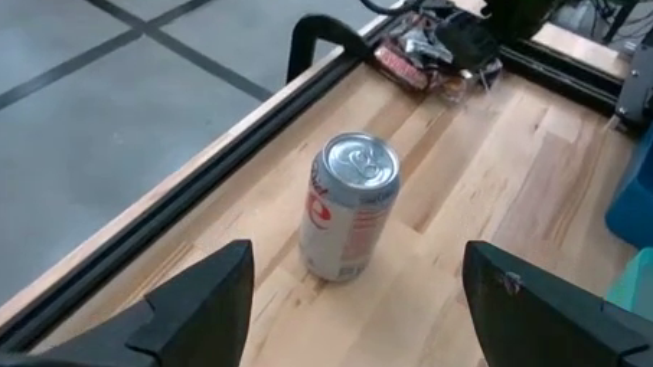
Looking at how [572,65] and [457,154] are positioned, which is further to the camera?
[572,65]

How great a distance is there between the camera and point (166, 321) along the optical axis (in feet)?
0.22

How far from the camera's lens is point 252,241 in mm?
417

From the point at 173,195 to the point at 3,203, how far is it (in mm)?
1301

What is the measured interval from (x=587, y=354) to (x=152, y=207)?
390mm

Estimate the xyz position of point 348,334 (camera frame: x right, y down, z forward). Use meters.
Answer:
(0.017, 0.121, 0.374)

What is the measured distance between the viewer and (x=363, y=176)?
0.32 m

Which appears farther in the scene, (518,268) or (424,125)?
(424,125)

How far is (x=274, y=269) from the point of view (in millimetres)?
401

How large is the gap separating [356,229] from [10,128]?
5.610ft

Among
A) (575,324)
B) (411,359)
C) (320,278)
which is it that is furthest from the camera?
(320,278)

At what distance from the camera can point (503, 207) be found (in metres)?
0.49

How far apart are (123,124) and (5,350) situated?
1506 mm

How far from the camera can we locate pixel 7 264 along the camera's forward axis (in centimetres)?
127.9

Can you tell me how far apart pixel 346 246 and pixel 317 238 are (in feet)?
0.08

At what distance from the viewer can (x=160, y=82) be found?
6.152 feet

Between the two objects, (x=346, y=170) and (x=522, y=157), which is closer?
(x=346, y=170)

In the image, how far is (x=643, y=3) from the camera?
7.794 feet

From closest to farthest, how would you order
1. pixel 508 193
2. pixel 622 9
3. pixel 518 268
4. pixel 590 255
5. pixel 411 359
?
pixel 518 268
pixel 411 359
pixel 590 255
pixel 508 193
pixel 622 9

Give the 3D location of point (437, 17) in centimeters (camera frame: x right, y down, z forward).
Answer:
(16.2, -24.2, 68.2)

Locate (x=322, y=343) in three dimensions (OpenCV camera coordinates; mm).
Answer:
(-3, 125, 366)

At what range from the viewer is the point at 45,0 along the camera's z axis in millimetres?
2149

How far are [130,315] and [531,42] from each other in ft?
2.42
